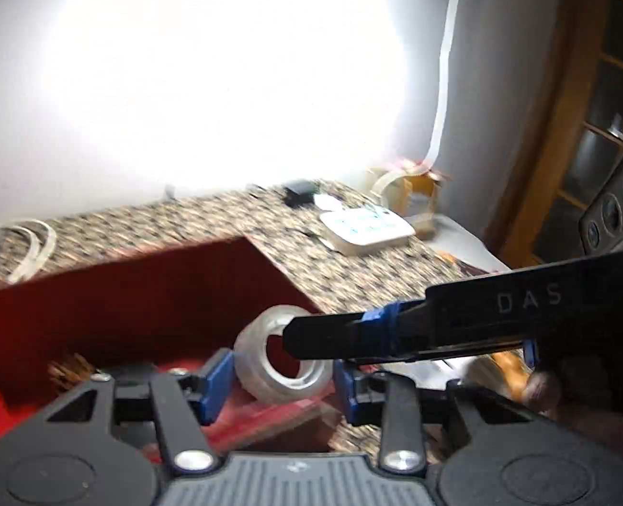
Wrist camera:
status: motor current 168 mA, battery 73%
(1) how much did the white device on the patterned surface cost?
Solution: i can't tell its price from a photo.
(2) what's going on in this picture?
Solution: a dark gripper is at a roll of clear tape near a red box, with a patterned surface, a white device and a brightly lit wall behind.
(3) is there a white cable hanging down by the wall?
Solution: yes, a white cable runs down along the wall.
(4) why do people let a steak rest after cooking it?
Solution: resting helps the meat hold onto its juices when it's cut.
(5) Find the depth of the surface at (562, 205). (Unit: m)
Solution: Approx. 1.351 m
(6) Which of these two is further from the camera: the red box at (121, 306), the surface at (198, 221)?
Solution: The surface at (198, 221)
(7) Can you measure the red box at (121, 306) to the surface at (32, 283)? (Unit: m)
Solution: Approx. 0.090 m
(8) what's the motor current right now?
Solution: 168 mA
